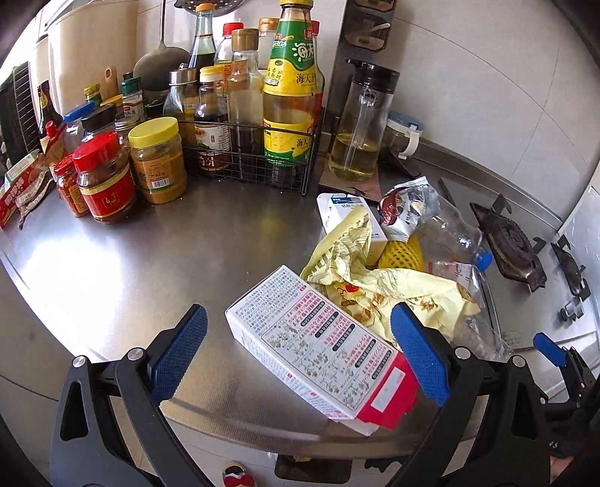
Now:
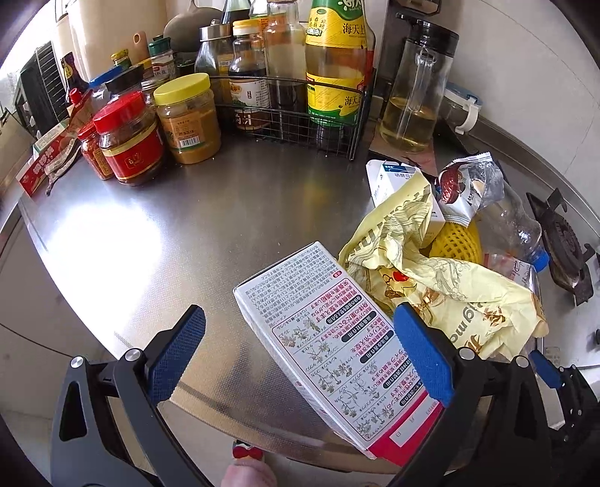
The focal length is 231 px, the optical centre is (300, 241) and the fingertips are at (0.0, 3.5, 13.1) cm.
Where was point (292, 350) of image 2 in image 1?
[280, 350]
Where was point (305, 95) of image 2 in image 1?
[262, 139]
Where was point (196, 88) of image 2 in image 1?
[167, 133]
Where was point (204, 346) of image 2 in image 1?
[193, 365]
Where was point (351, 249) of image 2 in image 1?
[309, 271]
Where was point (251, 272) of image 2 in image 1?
[232, 298]
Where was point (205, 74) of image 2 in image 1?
[174, 119]
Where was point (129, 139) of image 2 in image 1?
[107, 179]
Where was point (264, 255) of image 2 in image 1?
[233, 285]
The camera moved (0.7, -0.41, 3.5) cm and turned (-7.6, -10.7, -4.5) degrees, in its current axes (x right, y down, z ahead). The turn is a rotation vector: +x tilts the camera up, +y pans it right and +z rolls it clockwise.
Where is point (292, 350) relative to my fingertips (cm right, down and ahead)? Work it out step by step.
In image 1: (280, 350)
Lens distortion: small
Without the rotation = (280, 350) rotated by (7.6, 10.7, 4.5) degrees = (316, 314)
Disparity in y = 314 - 350 = -36 px
Pixels from centre = 314 - 241 = 73 px
Depth = (focal length · move down - pixels from centre · move ahead) / disparity = (231 · (-0.41) - 73 · 3.5) / (-36) = (-94.71 - 255.5) / (-36) = -350.21 / (-36) = 9.7 cm
Right of the camera ≈ -0.3 cm
Down from the camera ≈ 5.0 cm
Offset = (right, down, depth) - fingertips = (-0.3, 5.0, 9.7) - (0.0, 3.5, 13.1) = (-0.3, 1.5, -3.4) cm
Between the fingers? maybe
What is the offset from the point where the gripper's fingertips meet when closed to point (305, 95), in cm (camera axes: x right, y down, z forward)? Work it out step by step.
In image 1: (262, 139)
Lens distortion: too large to triangulate
Depth ≈ 23.7 cm
Right of the camera ≈ 0.6 cm
Down from the camera ≈ -17.4 cm
Offset = (right, down, depth) - fingertips = (0.6, -17.4, 23.7) - (0.0, 3.5, 13.1) = (0.6, -20.9, 10.6) cm
Between the fingers? no
